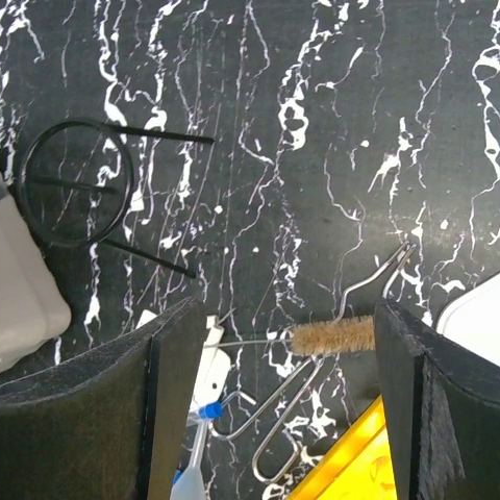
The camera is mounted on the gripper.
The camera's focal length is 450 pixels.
Q: Work out how far the gripper fingertips are from the small bristle brush at (333, 336).
A: 20.8 cm
